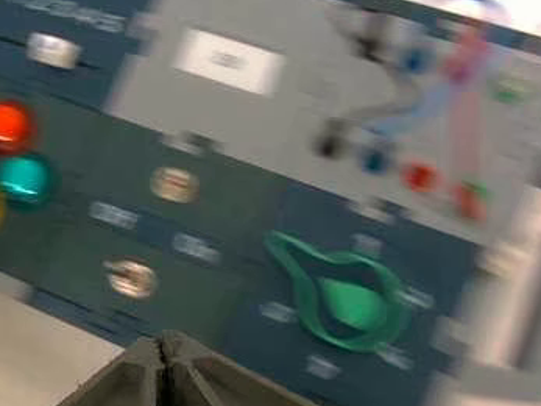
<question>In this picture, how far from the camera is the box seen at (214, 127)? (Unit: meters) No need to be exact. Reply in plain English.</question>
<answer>From the viewpoint of this photo, the box seen at (214, 127) is 0.35 m away.</answer>
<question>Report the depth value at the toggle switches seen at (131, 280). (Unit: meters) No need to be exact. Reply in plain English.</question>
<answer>The distance between the lens and the toggle switches seen at (131, 280) is 0.33 m.</answer>
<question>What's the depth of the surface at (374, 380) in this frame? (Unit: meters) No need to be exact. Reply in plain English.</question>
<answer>Measured from the camera, the surface at (374, 380) is 0.32 m away.</answer>
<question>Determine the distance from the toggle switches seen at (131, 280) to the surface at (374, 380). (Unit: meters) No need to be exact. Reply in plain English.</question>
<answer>distance from the toggle switches seen at (131, 280) to the surface at (374, 380) is roughly 0.12 m</answer>
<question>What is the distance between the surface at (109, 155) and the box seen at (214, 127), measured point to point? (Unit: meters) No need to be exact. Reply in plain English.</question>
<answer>The actual distance between the surface at (109, 155) and the box seen at (214, 127) is close to 0.06 m.</answer>
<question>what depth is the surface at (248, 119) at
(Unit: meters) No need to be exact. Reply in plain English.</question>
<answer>Judging by eye, the surface at (248, 119) is 0.35 m from the camera.</answer>
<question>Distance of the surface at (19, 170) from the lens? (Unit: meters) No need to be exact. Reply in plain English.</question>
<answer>The distance from the camera to the surface at (19, 170) is 0.33 m.</answer>
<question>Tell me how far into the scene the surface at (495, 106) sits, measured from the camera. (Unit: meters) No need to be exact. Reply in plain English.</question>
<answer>Looking through the camera, the surface at (495, 106) is about 0.35 m away.</answer>
